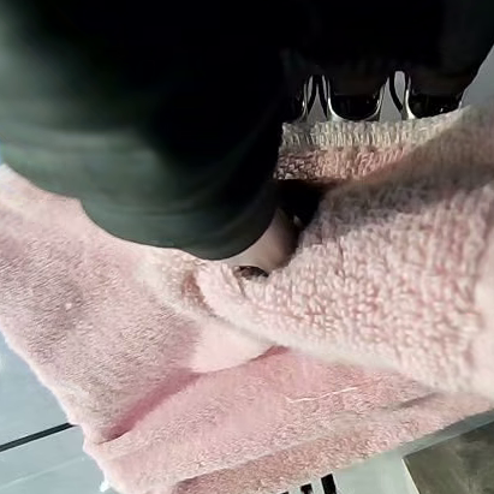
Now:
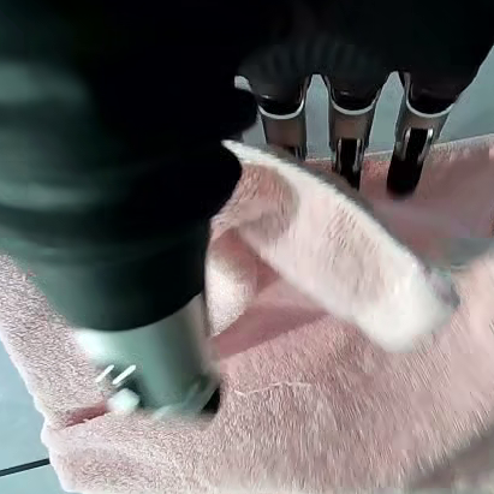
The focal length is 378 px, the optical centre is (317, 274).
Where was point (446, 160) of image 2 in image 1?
hidden
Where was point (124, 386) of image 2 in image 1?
moved
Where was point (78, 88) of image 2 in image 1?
on the gripper
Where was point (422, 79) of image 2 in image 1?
on the gripper
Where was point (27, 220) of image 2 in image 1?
on the gripper
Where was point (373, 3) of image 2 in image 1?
on the gripper
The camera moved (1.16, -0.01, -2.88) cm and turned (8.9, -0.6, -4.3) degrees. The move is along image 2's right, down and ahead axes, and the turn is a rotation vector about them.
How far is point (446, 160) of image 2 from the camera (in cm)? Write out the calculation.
In image 1: hidden, so can't triangulate
Depth by eye ≈ 28.5 cm
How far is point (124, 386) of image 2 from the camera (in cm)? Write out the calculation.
In image 1: it moved, so can't triangulate
Depth by eye ≈ 9.7 cm
